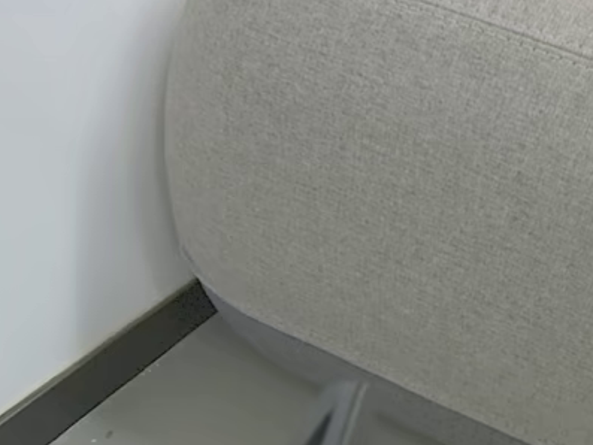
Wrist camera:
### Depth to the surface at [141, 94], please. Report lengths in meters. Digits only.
0.509

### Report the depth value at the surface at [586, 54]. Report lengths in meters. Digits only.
0.310

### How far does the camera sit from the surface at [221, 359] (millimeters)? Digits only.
606

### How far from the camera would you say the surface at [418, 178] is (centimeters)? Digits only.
36.0

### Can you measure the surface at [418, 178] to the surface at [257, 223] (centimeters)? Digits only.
11.7

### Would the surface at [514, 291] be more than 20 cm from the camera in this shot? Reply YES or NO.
YES

